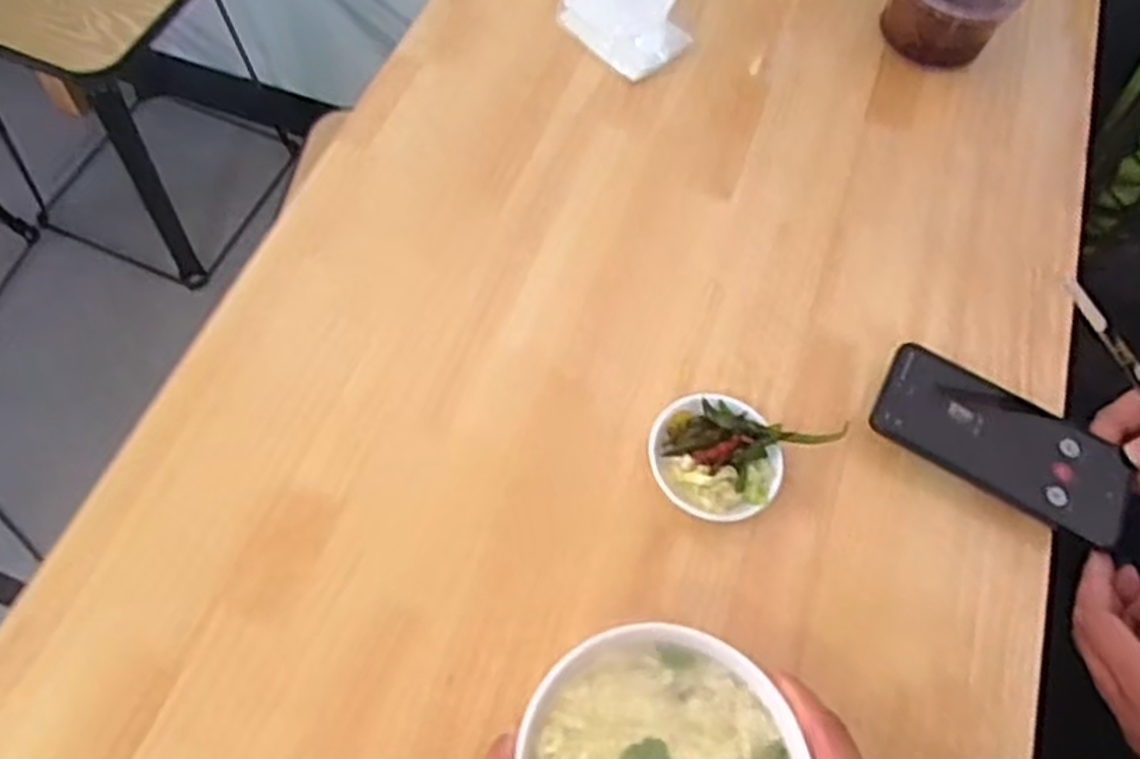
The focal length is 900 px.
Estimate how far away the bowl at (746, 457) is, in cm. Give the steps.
Opposite edges: (675, 401), (840, 440)
Actual size ≈ 11.3 cm
Size in the image = sqrt((840 - 675)^2 + (440 - 401)^2) = 170 px
Distance from the camera = focal length * actual size / size in the image = 900 * 11.3 / 170 = 59.8 cm
